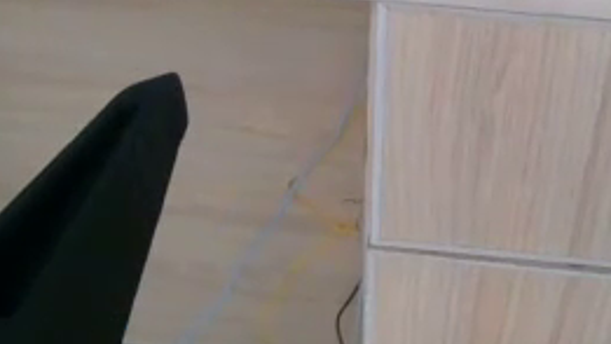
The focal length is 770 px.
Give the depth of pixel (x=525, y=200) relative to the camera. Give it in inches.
12.3 inches
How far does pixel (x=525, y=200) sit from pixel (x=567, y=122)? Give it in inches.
1.7 inches
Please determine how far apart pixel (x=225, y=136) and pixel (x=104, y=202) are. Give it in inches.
31.7 inches
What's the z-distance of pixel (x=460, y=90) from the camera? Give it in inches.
11.3 inches
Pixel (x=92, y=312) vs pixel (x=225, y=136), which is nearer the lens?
pixel (x=92, y=312)
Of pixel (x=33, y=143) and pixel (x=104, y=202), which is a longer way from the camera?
pixel (x=33, y=143)
